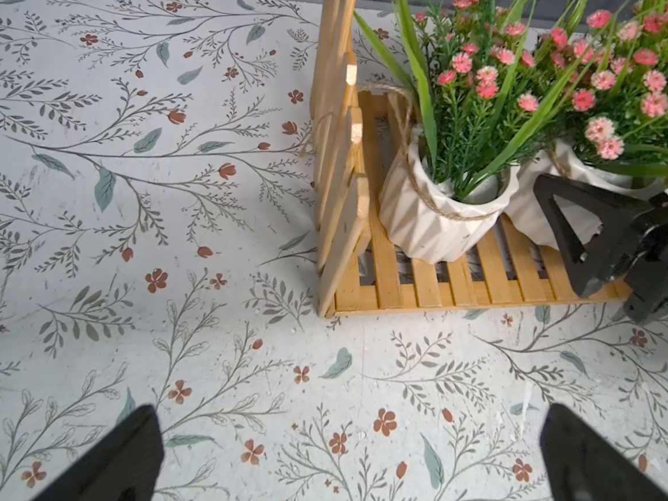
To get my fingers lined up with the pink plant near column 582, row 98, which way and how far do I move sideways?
Right by 13.9 cm

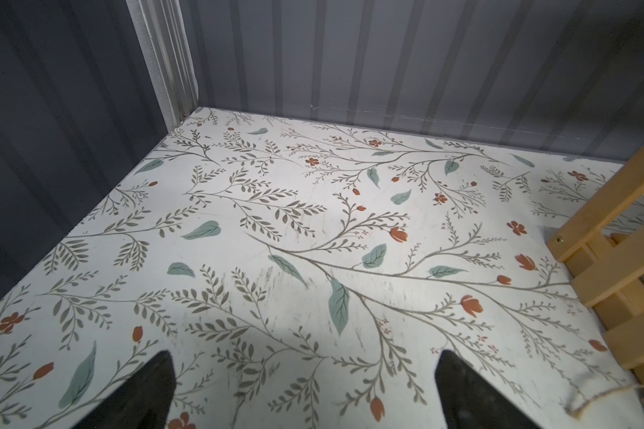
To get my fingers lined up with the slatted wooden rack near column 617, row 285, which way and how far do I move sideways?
Right by 21.1 cm

